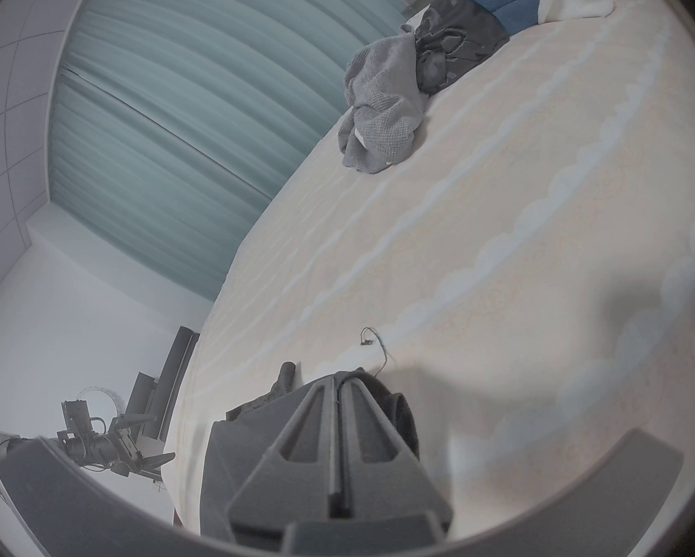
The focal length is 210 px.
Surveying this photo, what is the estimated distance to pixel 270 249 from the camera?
51.5 cm

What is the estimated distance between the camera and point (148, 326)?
6.026 ft

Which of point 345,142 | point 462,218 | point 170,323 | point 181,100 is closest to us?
point 462,218

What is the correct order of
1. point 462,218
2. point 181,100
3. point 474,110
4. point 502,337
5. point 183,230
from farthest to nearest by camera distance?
point 183,230
point 181,100
point 474,110
point 462,218
point 502,337

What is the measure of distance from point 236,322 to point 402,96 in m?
0.498

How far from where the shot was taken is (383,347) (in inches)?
5.20

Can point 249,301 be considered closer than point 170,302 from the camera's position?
Yes

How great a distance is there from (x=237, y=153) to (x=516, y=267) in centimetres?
165.7

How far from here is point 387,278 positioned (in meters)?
0.159

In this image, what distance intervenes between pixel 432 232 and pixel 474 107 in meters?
0.160

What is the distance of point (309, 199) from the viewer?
0.454 meters

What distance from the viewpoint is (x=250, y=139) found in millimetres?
1180

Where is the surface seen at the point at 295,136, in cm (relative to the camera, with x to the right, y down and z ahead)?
(-33.0, -92.0, 120.8)

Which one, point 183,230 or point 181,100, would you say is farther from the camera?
point 183,230

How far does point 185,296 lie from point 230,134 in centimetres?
187.7

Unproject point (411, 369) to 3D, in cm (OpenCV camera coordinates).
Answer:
(3.5, 5.0, 11.2)

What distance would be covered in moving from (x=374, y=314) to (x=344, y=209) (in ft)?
0.565

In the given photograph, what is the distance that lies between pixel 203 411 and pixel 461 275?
517mm

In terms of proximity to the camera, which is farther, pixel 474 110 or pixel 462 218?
pixel 474 110

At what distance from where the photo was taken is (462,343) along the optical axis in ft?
0.320

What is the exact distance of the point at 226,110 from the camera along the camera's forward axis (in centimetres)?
101.5

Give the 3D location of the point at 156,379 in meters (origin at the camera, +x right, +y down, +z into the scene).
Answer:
(-1.990, 1.095, 1.644)

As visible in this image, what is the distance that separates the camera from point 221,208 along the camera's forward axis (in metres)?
1.510
